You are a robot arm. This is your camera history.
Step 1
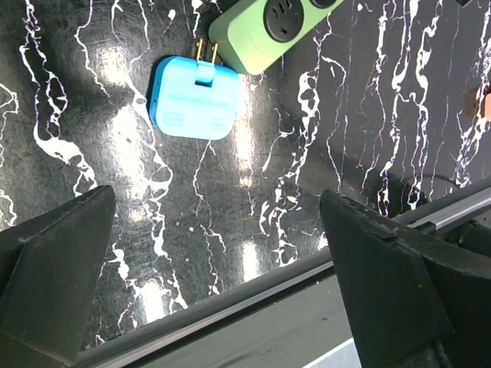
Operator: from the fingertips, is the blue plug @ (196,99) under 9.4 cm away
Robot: no
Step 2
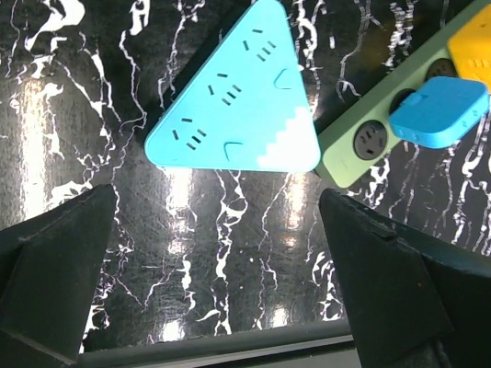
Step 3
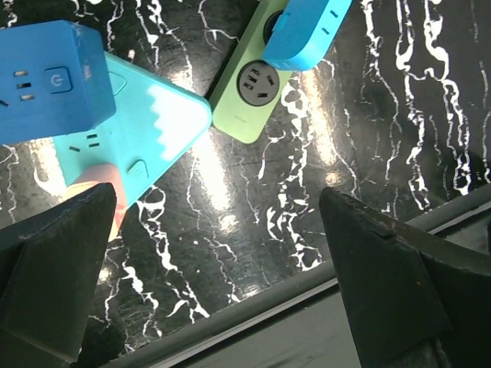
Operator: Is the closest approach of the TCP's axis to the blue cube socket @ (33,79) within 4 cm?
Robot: no
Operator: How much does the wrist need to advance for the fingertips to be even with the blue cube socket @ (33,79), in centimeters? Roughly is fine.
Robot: roughly 7 cm
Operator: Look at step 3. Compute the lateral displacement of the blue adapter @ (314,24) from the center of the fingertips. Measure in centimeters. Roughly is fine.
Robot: 6 cm to the right
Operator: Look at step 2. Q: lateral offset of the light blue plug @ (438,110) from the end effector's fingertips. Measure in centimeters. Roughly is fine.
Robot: 17 cm to the right
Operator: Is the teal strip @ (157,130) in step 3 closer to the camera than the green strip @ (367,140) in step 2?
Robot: yes
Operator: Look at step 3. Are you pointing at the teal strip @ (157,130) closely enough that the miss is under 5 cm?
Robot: no
